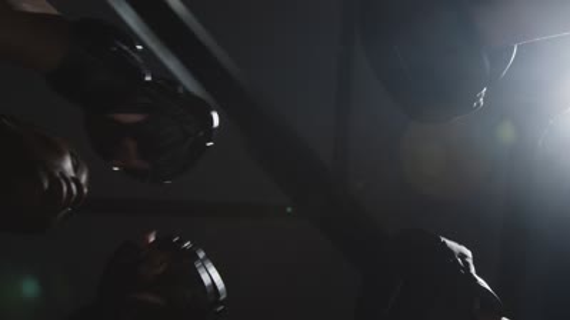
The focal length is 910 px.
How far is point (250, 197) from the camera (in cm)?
196.9
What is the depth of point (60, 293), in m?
1.862
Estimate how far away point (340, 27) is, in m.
1.997
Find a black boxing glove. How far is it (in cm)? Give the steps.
Location: (132, 92)
Edge pixels: (70, 30), (192, 166)
Apparent size = √((192 − 70)² + (166 − 30)²) = 183 px
Actual size ≈ 27.0 cm
Distance from the camera = focal length × actual size ÷ apparent size = 910 × 27.0 ÷ 183 = 134.3 cm
